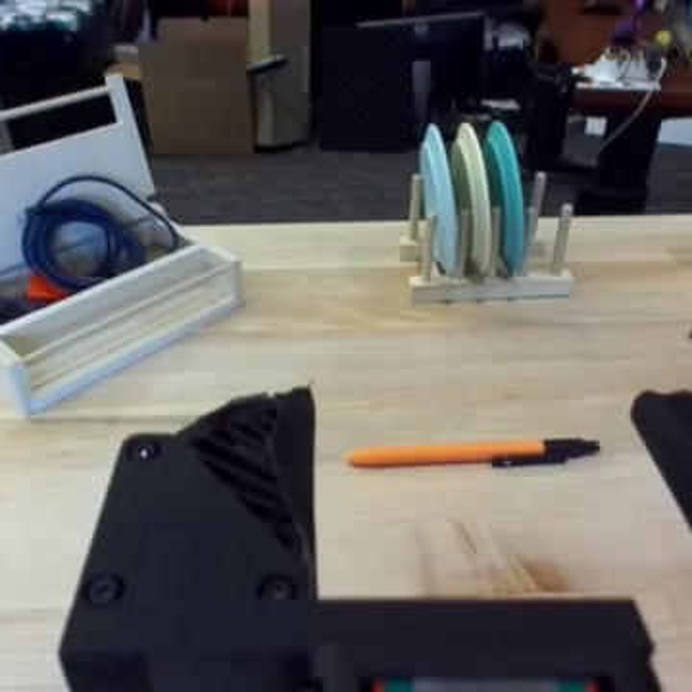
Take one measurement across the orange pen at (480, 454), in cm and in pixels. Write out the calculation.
Real span ~ 14.6 cm
Opposite edges: (348, 459), (598, 450)
Span in the image = sqrt((598 - 348)**2 + (459 - 450)**2) = 250 px
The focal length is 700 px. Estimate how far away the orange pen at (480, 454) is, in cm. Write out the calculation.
Depth = focal length * real span / span in the image = 700 * 14.6 / 250 = 40.9 cm
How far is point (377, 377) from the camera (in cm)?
47.3
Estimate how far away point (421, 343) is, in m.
0.504
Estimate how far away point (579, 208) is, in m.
1.540
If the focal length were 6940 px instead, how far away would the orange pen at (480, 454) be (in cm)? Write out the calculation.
Depth = focal length * real span / span in the image = 6940 * 14.6 / 250 = 405.3 cm
